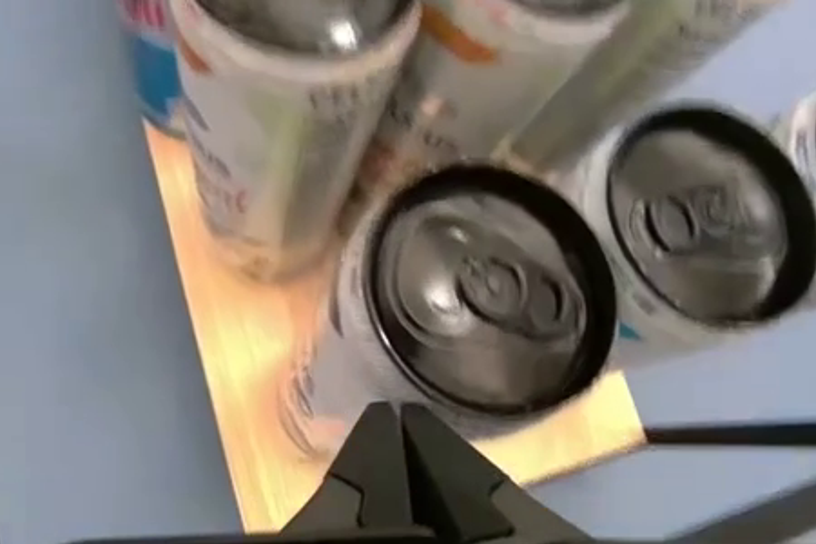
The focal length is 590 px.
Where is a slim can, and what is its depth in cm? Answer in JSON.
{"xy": [689, 193], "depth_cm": 13.0}
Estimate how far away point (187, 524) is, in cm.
27.3
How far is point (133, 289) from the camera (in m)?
0.28
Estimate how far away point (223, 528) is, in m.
0.28
